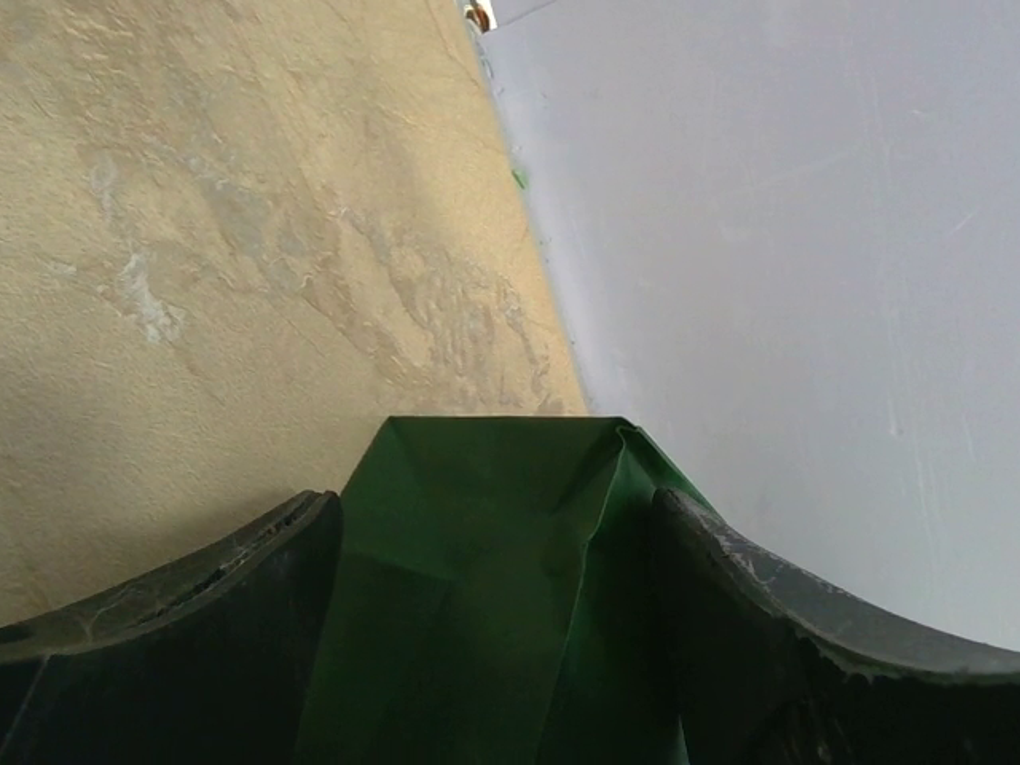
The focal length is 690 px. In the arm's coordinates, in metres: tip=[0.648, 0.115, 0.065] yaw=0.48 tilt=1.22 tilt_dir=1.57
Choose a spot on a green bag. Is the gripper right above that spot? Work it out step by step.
Green bag: pixel (490, 662)
Where the gripper would land: (492, 500)
Gap right in the image ≈ -0.009 m
Gap up in the image ≈ -0.031 m
Image right, in the arm's axes = (cos(yaw), sin(yaw)) = (cos(0.48), sin(0.48)) = (0.887, 0.462)
Image up, in the arm's axes = (-sin(yaw), cos(yaw)) = (-0.462, 0.887)
Move = gap right × image right + gap up × image up = -0.009 × (0.887, 0.462) + (-0.031) × (-0.462, 0.887) = (0.006, -0.032) m
Goal = tip + move = (0.648, 0.115) + (0.006, -0.032) = (0.654, 0.083) m
Distance to move = √(0.006² + (-0.032)²) = 0.033 m
Lined up (within 0.02 m)? 0.033 ≥ 0.02, so no
